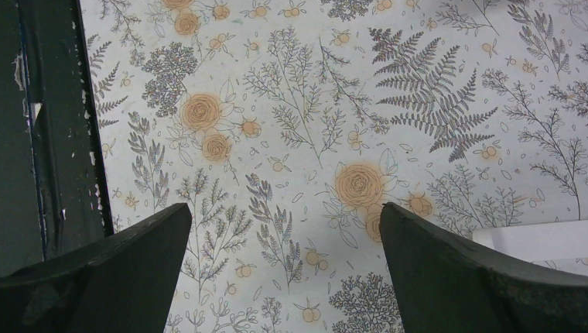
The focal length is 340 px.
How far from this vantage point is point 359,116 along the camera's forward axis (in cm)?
32.6

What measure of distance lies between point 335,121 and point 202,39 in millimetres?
170

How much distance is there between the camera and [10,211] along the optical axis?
0.320m

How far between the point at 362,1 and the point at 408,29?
56 mm

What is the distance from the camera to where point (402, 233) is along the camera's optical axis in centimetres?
12.3

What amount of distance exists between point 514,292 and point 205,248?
0.276 meters

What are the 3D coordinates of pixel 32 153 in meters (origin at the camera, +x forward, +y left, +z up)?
(0.333, 0.270, 0.013)

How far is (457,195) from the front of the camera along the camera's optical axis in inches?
11.91

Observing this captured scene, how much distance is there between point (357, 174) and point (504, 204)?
130mm

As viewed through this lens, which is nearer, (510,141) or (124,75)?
(510,141)

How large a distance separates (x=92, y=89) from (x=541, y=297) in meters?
0.413

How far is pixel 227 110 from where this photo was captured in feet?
1.102

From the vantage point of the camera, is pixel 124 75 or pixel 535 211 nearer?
pixel 535 211

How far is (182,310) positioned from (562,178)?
358 mm

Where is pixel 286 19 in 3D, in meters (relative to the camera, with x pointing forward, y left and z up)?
(0.356, 0.008, 0.156)

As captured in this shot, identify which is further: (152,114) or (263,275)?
(152,114)

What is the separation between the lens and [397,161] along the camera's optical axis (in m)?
0.313

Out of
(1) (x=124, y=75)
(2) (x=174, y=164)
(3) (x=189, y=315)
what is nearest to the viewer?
(3) (x=189, y=315)

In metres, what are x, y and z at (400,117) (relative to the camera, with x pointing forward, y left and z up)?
(0.323, -0.101, 0.047)

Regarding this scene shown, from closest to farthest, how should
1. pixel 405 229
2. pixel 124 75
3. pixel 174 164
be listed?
pixel 405 229 → pixel 174 164 → pixel 124 75

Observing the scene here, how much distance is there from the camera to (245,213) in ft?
1.018

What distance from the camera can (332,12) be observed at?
1.164ft

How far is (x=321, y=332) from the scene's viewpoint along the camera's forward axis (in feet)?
0.927
